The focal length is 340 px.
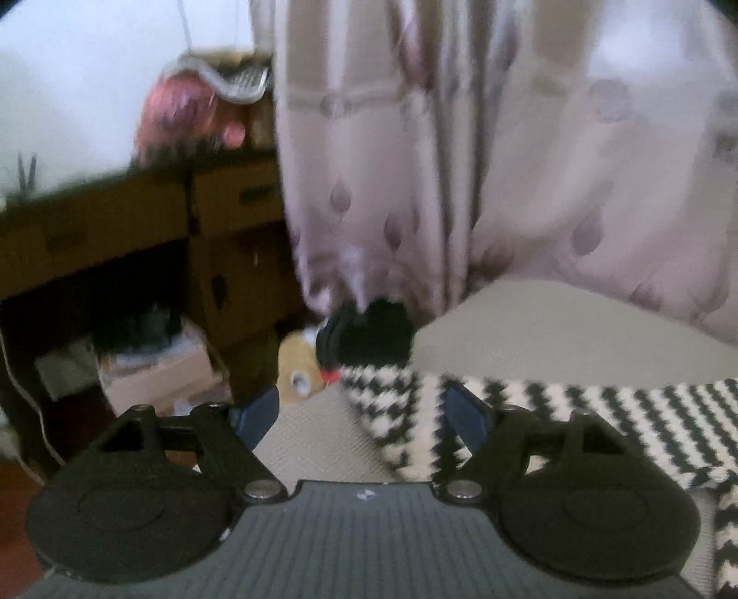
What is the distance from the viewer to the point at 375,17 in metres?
0.498

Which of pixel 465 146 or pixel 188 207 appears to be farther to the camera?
pixel 188 207

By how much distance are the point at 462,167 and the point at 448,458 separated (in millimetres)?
454

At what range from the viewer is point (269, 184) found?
2.355 feet

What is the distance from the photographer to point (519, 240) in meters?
0.531

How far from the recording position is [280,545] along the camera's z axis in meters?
0.046

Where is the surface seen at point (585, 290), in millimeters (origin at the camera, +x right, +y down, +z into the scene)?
(362, -24, 479)

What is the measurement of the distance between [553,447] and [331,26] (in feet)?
2.846

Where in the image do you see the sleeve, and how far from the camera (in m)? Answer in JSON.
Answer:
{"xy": [383, 396], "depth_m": 0.285}

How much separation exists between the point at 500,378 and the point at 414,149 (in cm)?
42.4

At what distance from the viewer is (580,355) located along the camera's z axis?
1.080ft

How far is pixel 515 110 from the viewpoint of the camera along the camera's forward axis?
0.410 metres

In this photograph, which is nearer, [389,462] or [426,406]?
[389,462]

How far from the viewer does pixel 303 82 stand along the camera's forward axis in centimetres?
64.2

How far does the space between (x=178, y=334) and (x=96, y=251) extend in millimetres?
353

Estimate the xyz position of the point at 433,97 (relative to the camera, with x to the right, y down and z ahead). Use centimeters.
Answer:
(11.7, -35.0, 49.7)

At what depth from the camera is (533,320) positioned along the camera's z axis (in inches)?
16.09

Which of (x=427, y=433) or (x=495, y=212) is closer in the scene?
(x=427, y=433)
